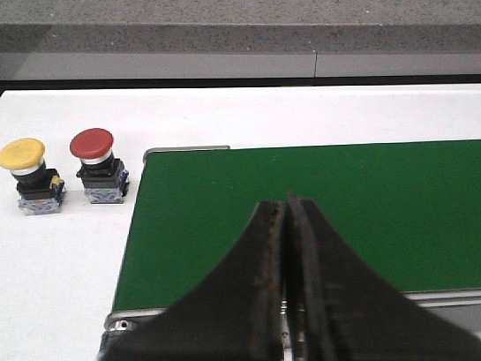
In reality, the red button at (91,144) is 37 mm wide.
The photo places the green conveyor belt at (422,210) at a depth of 358 mm.
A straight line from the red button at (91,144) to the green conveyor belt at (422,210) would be 300 mm long.
